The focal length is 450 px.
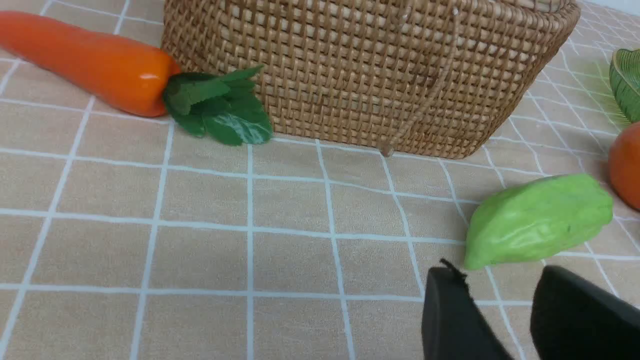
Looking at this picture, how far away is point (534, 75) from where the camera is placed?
0.308 m

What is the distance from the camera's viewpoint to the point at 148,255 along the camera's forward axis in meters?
0.218

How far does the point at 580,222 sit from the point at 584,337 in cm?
21.1

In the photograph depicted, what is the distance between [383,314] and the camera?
233 millimetres

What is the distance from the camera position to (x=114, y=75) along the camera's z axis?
26.1 centimetres

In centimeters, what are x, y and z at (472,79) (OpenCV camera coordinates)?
(9.5, -6.8, 28.9)

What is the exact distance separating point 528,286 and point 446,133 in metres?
0.116

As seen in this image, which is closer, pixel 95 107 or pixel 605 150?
pixel 95 107

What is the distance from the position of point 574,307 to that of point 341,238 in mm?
170

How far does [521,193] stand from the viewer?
27.3 cm

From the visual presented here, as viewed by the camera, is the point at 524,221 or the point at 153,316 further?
the point at 524,221

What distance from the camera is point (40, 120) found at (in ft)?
0.844

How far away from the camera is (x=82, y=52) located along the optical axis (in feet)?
0.877

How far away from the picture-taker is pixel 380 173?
312mm

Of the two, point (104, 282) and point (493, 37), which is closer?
point (104, 282)

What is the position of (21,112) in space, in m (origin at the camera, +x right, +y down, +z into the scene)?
(-0.171, -0.042, 0.257)

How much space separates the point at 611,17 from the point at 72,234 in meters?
0.919

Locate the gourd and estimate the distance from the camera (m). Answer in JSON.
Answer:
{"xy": [539, 220], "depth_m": 0.268}
